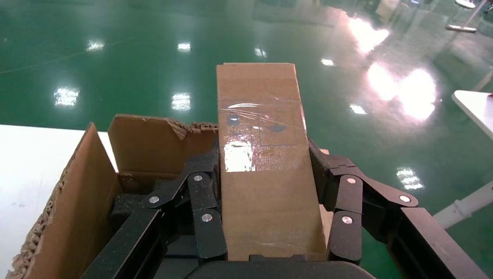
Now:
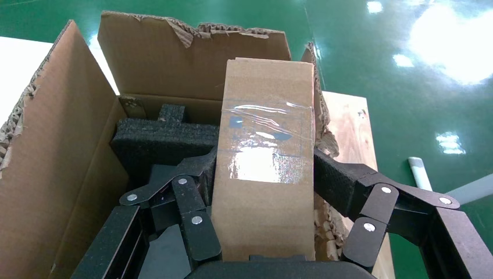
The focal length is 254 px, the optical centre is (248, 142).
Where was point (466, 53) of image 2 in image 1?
[405, 107]
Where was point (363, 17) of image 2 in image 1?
[318, 79]
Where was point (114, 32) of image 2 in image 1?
[122, 129]
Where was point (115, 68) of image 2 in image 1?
[119, 153]
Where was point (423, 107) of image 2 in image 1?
[377, 154]
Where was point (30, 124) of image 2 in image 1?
[57, 214]
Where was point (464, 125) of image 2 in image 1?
[413, 169]
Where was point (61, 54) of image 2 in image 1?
[83, 153]
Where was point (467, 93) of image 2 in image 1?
[411, 138]
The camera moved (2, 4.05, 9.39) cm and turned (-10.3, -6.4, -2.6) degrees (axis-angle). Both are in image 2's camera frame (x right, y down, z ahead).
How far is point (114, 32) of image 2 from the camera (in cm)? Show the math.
In image 1: (122, 129)
Lens distortion: small
With the camera's turn undone = (122, 129) rotated by (10.3, 6.4, 2.6) degrees = (155, 79)
Parallax in y = 79 - 32 = 47 px
Pixels from centre = 79 - 142 = -63 px
Depth = (focal length * move down - pixels from centre * move ahead) / parallax = (254 * 4.05 - (-63) * 9.39) / 47 = (1028.7 - (-591.57)) / 47 = 1620.27 / 47 = 34.5 cm
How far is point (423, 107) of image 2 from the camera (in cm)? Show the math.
In image 1: (377, 154)
Lens distortion: small
With the camera's turn undone = (377, 154) rotated by (10.3, 6.4, 2.6) degrees = (416, 114)
Parallax in x = 416 - 423 = -7 px, too small to triangulate
Depth ~ 153.8 cm
